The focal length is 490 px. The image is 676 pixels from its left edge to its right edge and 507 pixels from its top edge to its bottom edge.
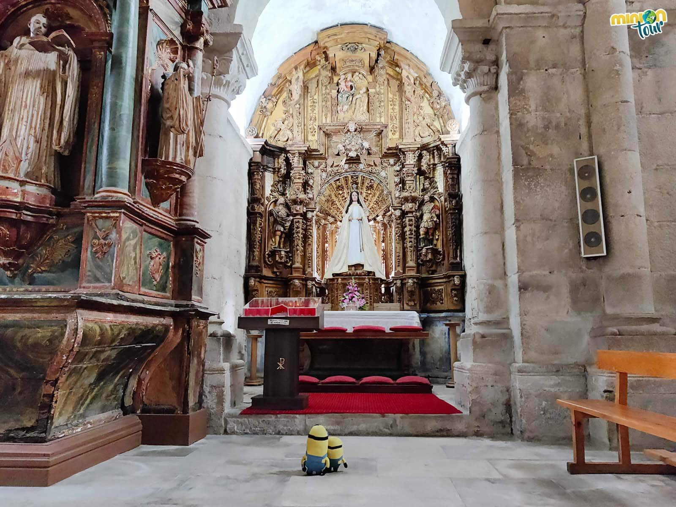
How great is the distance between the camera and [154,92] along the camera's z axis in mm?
4281

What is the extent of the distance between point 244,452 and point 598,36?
523cm

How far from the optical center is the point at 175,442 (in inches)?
165

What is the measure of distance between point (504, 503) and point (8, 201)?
3.75 m

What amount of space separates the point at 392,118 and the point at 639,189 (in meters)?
5.97

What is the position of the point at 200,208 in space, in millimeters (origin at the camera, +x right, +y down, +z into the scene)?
(-1534, -496, 5445)

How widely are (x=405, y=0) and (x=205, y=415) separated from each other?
25.3 ft

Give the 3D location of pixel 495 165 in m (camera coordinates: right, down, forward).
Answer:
(1.74, -0.97, 5.39)

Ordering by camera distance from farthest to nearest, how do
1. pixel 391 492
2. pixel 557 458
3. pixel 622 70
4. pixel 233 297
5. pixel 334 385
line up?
pixel 233 297 → pixel 334 385 → pixel 622 70 → pixel 557 458 → pixel 391 492

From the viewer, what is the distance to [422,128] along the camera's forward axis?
965 centimetres

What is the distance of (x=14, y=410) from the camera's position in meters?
3.14

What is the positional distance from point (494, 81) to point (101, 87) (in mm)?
4043

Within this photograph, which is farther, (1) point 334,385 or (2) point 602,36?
(1) point 334,385

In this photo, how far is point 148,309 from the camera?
149 inches

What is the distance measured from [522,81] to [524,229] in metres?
1.57

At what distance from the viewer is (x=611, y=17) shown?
4.97 meters

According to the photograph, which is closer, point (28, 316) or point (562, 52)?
point (28, 316)

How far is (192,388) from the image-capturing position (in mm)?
4320

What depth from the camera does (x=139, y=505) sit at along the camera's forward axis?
2.68 m

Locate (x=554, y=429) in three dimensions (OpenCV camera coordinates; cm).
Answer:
(198, 161, 450)

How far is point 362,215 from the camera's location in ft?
31.9

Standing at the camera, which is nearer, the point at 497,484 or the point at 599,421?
the point at 497,484

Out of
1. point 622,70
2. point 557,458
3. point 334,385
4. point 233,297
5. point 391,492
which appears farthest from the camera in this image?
point 233,297
